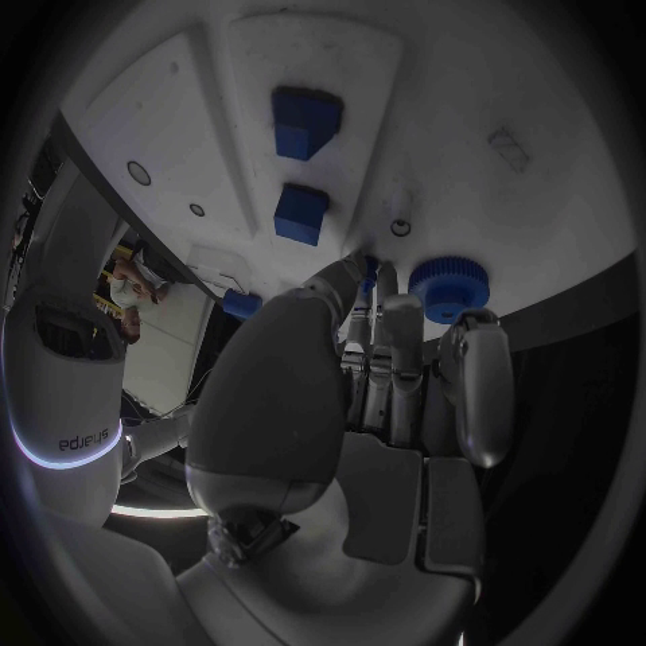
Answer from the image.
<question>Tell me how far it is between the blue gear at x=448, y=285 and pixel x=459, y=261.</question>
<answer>About 0.015 meters</answer>
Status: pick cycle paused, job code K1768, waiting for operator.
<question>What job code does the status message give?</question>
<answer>The job code is K1768.</answer>
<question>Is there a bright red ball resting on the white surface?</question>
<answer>No, there is no red ball on the white surface.</answer>
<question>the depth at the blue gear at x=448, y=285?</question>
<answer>About 0.106 meters</answer>
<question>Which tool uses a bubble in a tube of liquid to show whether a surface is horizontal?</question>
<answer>A spirit level</answer>
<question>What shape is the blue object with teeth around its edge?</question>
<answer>It is round, like a thick disc.</answer>
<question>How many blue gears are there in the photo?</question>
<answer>There is one blue gear.</answer>
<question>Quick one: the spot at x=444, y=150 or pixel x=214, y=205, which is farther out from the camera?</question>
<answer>Pixel x=214, y=205</answer>
